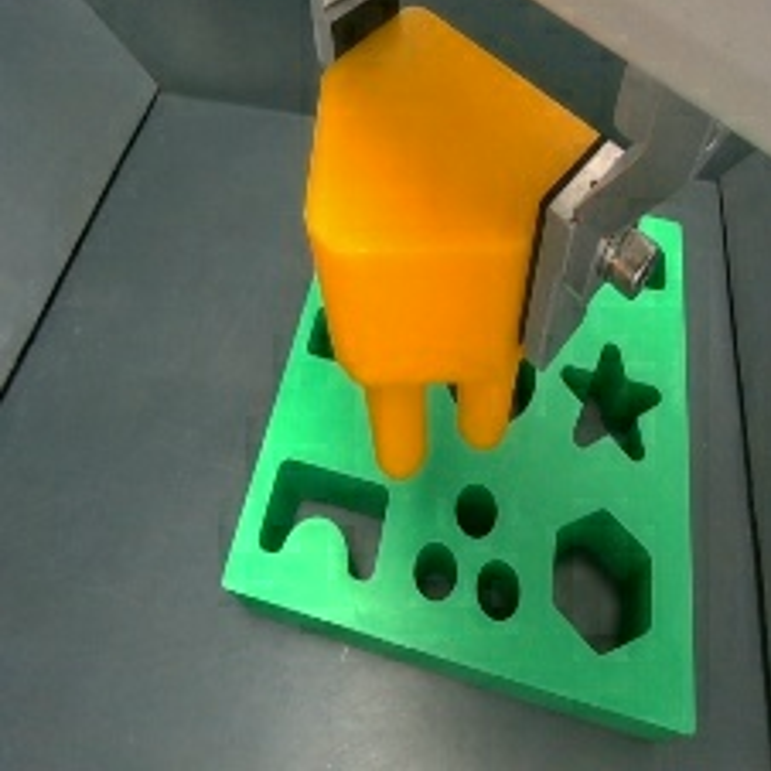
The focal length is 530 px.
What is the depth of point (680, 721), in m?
0.24
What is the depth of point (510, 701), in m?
0.29
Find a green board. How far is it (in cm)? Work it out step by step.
Pixel: (550, 568)
Endpoints: (255, 487), (688, 476)
Size in the image = √((688 - 255)² + (487 - 476)²) = 433 px
Actual size ≈ 23.1 cm
Distance = focal length · actual size / size in the image = 530 · 23.1 / 433 = 28.3 cm
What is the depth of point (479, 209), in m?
0.12
